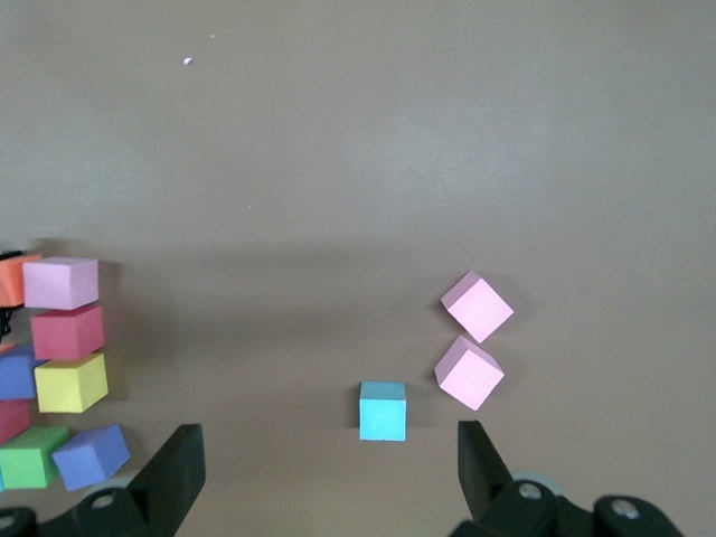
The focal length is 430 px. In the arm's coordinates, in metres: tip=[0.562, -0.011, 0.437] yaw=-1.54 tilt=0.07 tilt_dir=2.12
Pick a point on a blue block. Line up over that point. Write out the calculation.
Blue block: pixel (384, 405)
Spot straight below the gripper: (369, 265)
Offset right in the picture ~ 0.019 m
Offset up in the picture ~ -0.180 m
Picture right, in the arm's axes = (cos(yaw), sin(yaw)) = (cos(-1.54), sin(-1.54)) = (0.031, -1.000)
Picture up, in the arm's axes = (-sin(yaw), cos(yaw)) = (1.000, 0.031)
Move = offset right * picture right + offset up * picture up = 0.019 * (0.031, -1.000) + (-0.180) * (1.000, 0.031) = (-0.179, -0.025) m
New position = tip + move = (0.562, -0.011) + (-0.179, -0.025) = (0.383, -0.036) m
Distance to move = sqrt((-0.179)**2 + (-0.025)**2) = 0.181 m
Lined up already (within 0.02 m)? 0.181 >= 0.02, so no
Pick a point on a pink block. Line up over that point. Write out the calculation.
Pink block: pixel (468, 374)
Spot straight below the gripper: (369, 265)
Offset right in the picture ~ 0.128 m
Offset up in the picture ~ -0.134 m
Picture right, in the arm's axes = (cos(yaw), sin(yaw)) = (cos(-1.54), sin(-1.54)) = (0.031, -1.000)
Picture up, in the arm's axes = (-sin(yaw), cos(yaw)) = (1.000, 0.031)
Move = offset right * picture right + offset up * picture up = 0.128 * (0.031, -1.000) + (-0.134) * (1.000, 0.031) = (-0.130, -0.132) m
New position = tip + move = (0.562, -0.011) + (-0.130, -0.132) = (0.432, -0.143) m
Distance to move = sqrt((-0.130)**2 + (-0.132)**2) = 0.185 m
Lined up already (within 0.02 m)? 0.185 >= 0.02, so no
